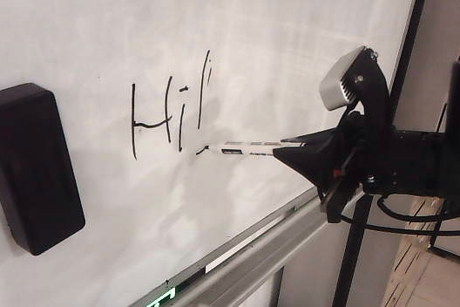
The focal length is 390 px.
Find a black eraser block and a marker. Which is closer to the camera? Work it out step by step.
Black eraser block: at (16, 123), depth ≈ 26.1 cm
Marker: at (230, 147), depth ≈ 45.9 cm
Comparison: 26.1 < 45.9
Answer: black eraser block
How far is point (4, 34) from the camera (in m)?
0.261
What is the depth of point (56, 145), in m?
0.290
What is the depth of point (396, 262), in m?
1.304
